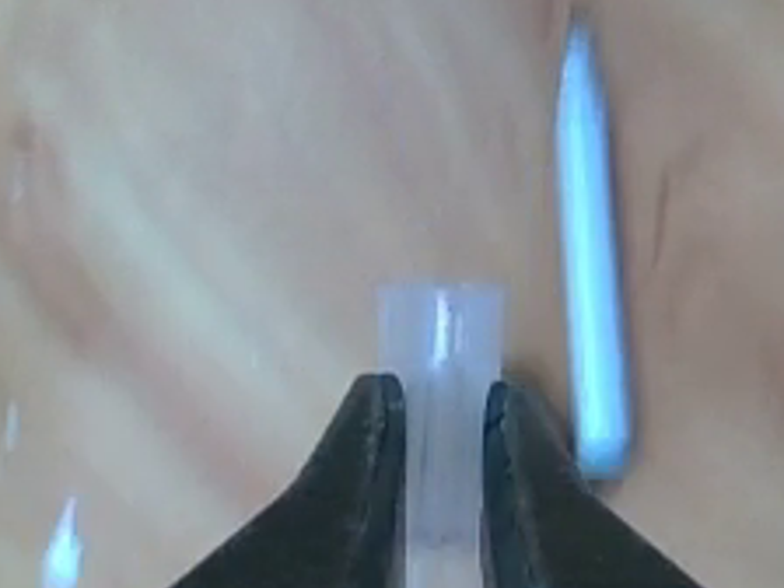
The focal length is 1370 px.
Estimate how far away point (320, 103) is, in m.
0.267
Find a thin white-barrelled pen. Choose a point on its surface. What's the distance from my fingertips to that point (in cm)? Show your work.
Where the fingertips would meet: at (400, 412), depth ≈ 14.9 cm
Thin white-barrelled pen: at (582, 103), depth ≈ 25.5 cm
Forward = object depth − fingertip depth = 25.5 − 14.9 = 10.6 cm
Right of the fingertips ≈ 2.9 cm
Down from the fingertips ≈ -4.4 cm
Distance = √(forward² + right² + down²) = √(10.6² + 2.9² + (-4.4)²) = 11.8 cm
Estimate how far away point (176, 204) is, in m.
0.271
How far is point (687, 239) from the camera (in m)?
0.260
